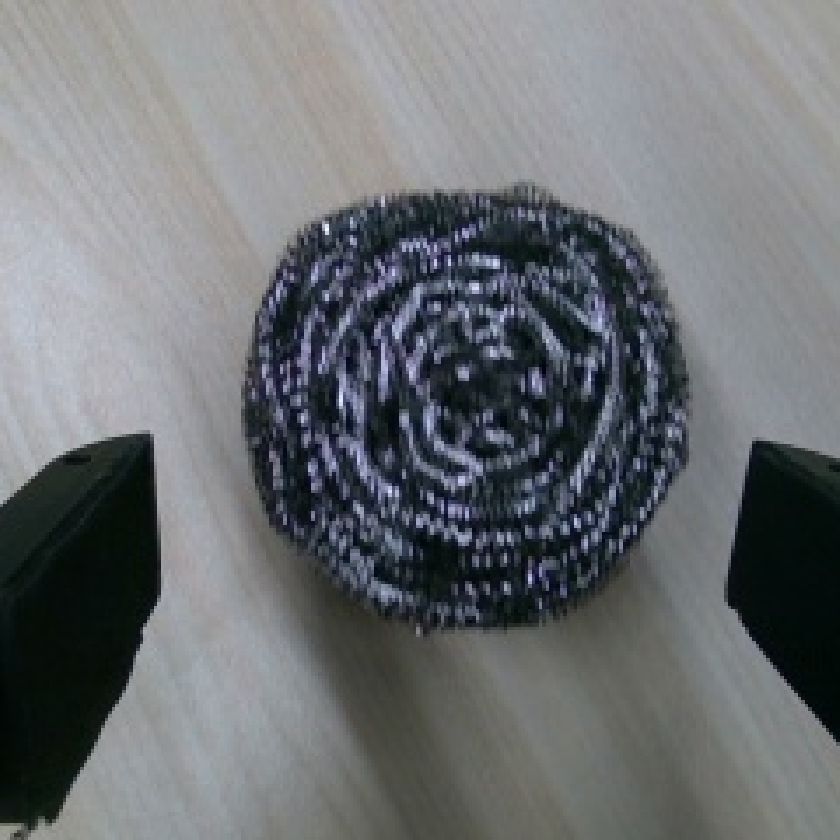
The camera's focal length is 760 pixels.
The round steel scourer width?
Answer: 5.9 cm.
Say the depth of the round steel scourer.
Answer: 9.8 cm.
